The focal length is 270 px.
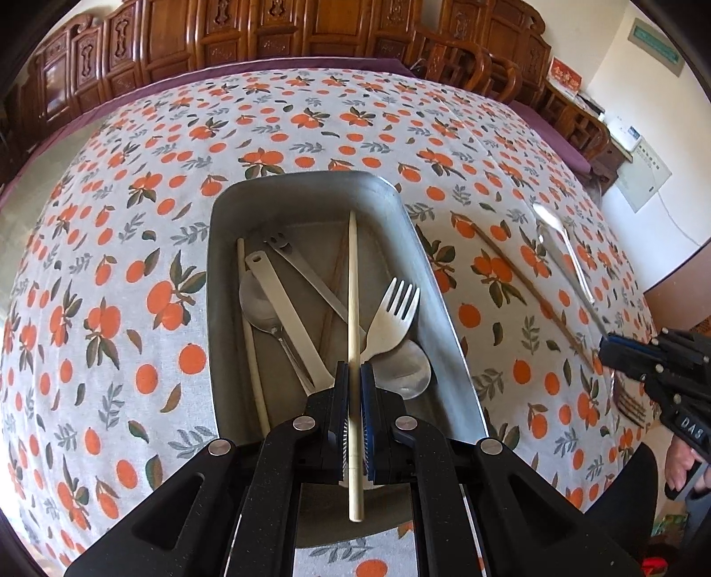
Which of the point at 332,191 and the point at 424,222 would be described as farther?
the point at 424,222

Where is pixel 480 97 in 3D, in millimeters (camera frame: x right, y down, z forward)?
(323, -527, 500)

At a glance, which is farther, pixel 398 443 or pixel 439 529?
pixel 398 443

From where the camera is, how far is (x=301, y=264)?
0.634 ft

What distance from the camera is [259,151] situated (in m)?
0.255

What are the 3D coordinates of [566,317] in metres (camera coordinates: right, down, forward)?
(0.223, 0.016, 0.226)

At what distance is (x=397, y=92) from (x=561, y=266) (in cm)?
40.5

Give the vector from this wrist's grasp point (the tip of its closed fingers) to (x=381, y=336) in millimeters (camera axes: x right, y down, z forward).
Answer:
(17, -13, 41)

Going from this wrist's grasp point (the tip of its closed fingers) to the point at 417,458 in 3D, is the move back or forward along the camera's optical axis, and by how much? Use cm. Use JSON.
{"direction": "back", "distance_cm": 6.6}

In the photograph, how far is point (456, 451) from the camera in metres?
0.073

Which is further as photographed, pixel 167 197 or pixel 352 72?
pixel 352 72

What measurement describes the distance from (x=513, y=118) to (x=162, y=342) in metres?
0.787

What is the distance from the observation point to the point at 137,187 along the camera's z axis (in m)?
0.214

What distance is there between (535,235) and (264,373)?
32.2 centimetres

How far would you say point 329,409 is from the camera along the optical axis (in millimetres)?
89

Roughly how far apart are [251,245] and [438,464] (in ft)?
0.628

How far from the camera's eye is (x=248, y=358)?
16.0cm

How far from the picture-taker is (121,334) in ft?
0.498

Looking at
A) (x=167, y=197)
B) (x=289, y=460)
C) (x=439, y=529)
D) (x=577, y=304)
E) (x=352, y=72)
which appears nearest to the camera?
(x=439, y=529)

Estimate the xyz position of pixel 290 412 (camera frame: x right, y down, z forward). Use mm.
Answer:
(-39, 67, 154)

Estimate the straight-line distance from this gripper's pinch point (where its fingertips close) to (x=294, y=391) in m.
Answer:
0.051

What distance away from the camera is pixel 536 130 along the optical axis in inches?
27.95

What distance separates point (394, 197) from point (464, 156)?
0.229 metres

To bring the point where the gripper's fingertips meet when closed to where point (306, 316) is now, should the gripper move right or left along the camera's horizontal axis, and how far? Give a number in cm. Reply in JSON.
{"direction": "left", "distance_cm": 3.2}

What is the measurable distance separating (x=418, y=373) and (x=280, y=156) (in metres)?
0.250

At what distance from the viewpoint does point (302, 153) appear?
0.261 m

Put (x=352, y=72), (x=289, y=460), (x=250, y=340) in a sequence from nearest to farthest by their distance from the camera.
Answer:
(x=289, y=460) < (x=250, y=340) < (x=352, y=72)
